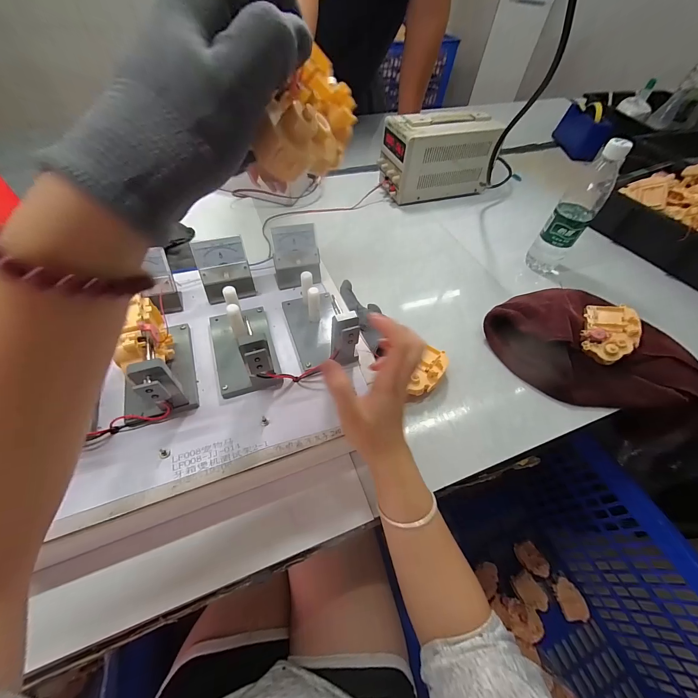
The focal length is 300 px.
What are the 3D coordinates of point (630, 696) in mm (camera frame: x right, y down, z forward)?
(738, 912, 793)

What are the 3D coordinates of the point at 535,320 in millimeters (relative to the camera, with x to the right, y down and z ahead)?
(287, -45, 464)

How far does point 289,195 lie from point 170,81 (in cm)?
65.5

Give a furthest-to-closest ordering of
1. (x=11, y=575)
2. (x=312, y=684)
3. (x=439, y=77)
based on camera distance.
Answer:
1. (x=439, y=77)
2. (x=312, y=684)
3. (x=11, y=575)

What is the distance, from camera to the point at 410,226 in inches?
27.40

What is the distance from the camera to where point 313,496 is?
0.347 meters

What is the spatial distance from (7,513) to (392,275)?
56.4 cm

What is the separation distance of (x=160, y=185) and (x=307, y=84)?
0.374 ft

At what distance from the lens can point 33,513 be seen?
0.166m

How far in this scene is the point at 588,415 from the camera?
43.1 centimetres

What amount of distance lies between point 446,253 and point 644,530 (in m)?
0.793

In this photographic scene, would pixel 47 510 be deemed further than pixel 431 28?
No

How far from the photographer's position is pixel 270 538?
0.330 m

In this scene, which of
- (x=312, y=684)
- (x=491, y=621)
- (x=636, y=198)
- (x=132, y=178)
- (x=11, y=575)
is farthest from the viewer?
(x=636, y=198)

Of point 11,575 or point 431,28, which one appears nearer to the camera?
point 11,575

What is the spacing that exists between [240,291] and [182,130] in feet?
1.086

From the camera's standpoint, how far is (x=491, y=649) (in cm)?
26.3

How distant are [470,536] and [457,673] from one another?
807 millimetres

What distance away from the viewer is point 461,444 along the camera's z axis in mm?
396

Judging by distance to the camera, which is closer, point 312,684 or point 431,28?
point 312,684

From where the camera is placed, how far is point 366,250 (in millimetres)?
637

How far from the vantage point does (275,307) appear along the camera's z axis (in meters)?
0.432

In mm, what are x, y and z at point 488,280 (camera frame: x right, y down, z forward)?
(279, -138, 606)
